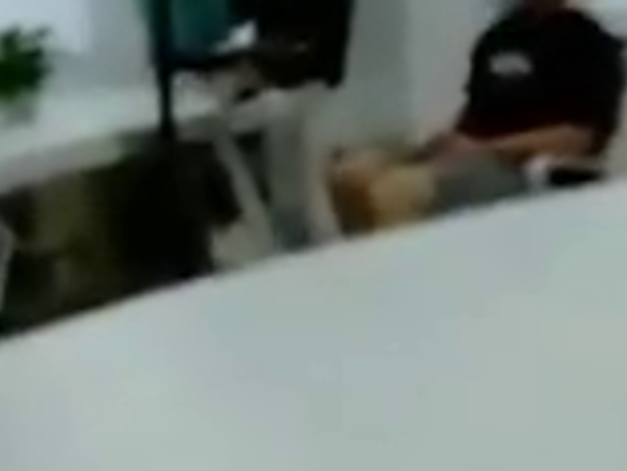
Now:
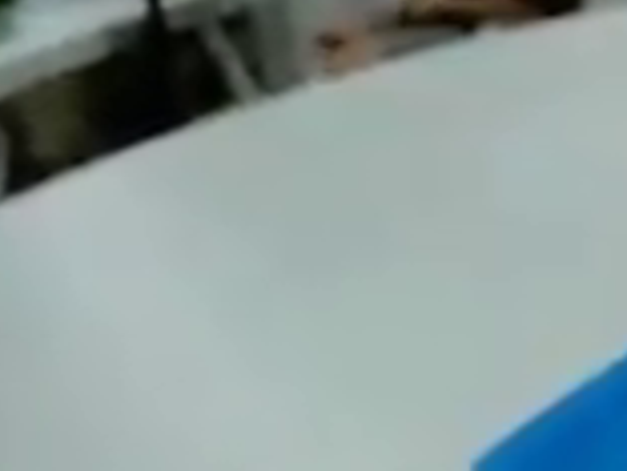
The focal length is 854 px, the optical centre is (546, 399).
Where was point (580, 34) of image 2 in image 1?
[585, 215]
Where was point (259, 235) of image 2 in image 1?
[211, 460]
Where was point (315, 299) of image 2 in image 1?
out of view
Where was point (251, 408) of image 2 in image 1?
out of view
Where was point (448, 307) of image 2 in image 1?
out of view
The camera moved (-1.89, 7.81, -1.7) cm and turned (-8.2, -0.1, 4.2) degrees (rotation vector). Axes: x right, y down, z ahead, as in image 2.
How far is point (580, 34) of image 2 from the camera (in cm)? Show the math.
Same point in image 1: (585, 215)
Lens distortion: too large to triangulate
Estimated depth ≈ 87.0 cm
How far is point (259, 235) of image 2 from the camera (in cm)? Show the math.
Same point in image 1: (211, 460)
Lens distortion: too large to triangulate
Estimated depth ≈ 47.2 cm
